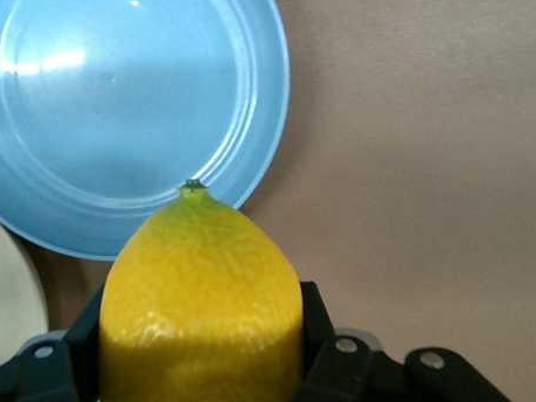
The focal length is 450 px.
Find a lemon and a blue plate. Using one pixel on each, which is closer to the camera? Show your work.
Lemon: pixel (201, 321), depth: about 10.3 cm
Blue plate: pixel (104, 49), depth: about 25.4 cm
Depths: 10.3 < 25.4
Closer to the camera: lemon
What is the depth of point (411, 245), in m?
0.261
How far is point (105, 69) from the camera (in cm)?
25.5
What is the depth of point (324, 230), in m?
0.264
